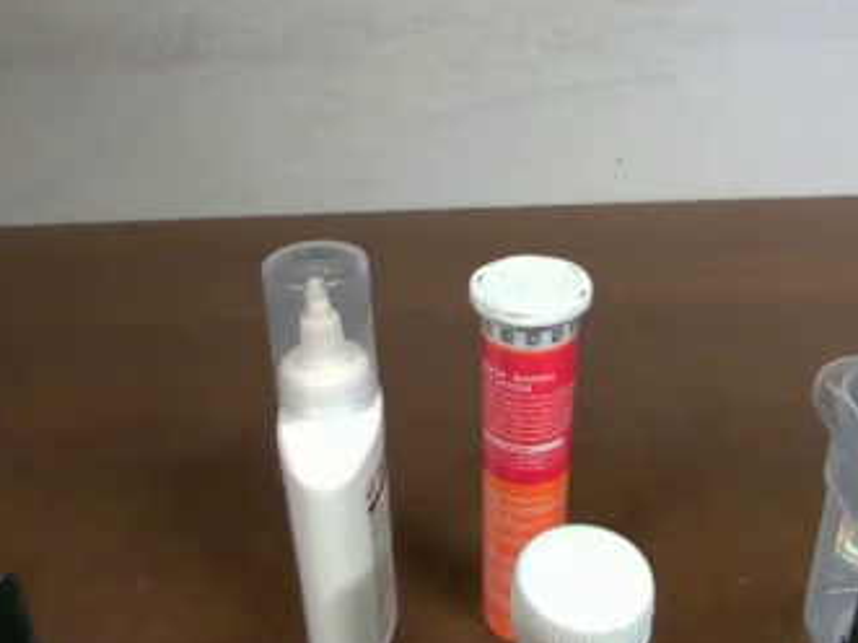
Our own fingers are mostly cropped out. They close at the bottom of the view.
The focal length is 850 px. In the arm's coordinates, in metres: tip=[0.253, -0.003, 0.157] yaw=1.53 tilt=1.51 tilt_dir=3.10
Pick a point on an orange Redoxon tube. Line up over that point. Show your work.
Orange Redoxon tube: pixel (532, 289)
Going straight down, the gripper lands: below the image
Error right in the image ~ 0.023 m
Error up in the image ~ 0.142 m
Image right, in the arm's axes = (cos(yaw), sin(yaw)) = (cos(1.53), sin(1.53)) = (0.041, 0.999)
Image up, in the arm's axes = (-sin(yaw), cos(yaw)) = (-0.999, 0.041)
Move = error right * image right + error up * image up = 0.023 * (0.041, 0.999) + 0.142 * (-0.999, 0.041) = (-0.141, 0.029) m
New position = tip + move = (0.253, -0.003) + (-0.141, 0.029) = (0.112, 0.026) m
Distance to move = sqrt((-0.141)**2 + 0.029**2) = 0.144 m
Lined up before the move (within 0.02 m)? 0.144 >= 0.02, so no
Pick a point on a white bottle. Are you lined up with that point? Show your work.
White bottle: pixel (330, 421)
Going straight down, the gripper lands: below the image
Error right in the image ~ -0.035 m
Error up in the image ~ 0.131 m
Image right, in the arm's axes = (cos(yaw), sin(yaw)) = (cos(1.53), sin(1.53)) = (0.041, 0.999)
Image up, in the arm's axes = (-sin(yaw), cos(yaw)) = (-0.999, 0.041)
Move = error right * image right + error up * image up = -0.035 * (0.041, 0.999) + 0.131 * (-0.999, 0.041) = (-0.132, -0.030) m
New position = tip + move = (0.253, -0.003) + (-0.132, -0.030) = (0.121, -0.033) m
Distance to move = sqrt((-0.132)**2 + (-0.030)**2) = 0.135 m
Lined up (within 0.02 m)? 0.135 >= 0.02, so no
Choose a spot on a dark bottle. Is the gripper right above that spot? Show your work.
Dark bottle: pixel (584, 587)
Going straight down, the gripper lands: below the image
Error right in the image ~ 0.028 m
Error up in the image ~ 0.058 m
Image right, in the arm's axes = (cos(yaw), sin(yaw)) = (cos(1.53), sin(1.53)) = (0.041, 0.999)
Image up, in the arm's axes = (-sin(yaw), cos(yaw)) = (-0.999, 0.041)
Move = error right * image right + error up * image up = 0.028 * (0.041, 0.999) + 0.058 * (-0.999, 0.041) = (-0.057, 0.030) m
New position = tip + move = (0.253, -0.003) + (-0.057, 0.030) = (0.196, 0.027) m
Distance to move = sqrt((-0.057)**2 + 0.030**2) = 0.064 m
Lined up (within 0.02 m)? 0.064 >= 0.02, so no
